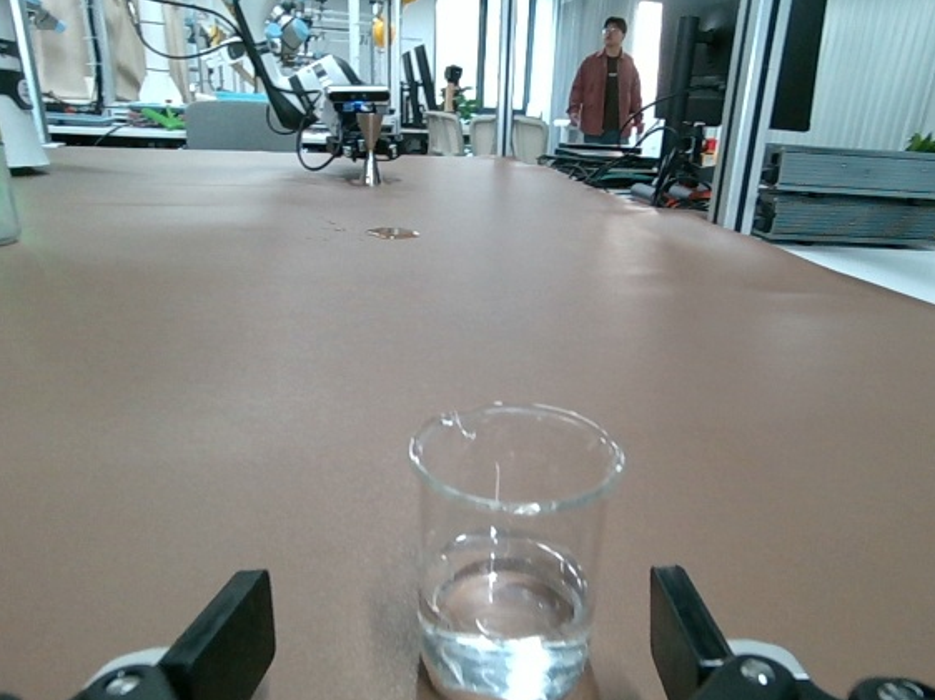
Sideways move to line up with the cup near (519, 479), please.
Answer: Right 17 millimetres
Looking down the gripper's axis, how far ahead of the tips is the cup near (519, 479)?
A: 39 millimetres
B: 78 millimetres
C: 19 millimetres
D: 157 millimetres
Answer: B: 78 millimetres
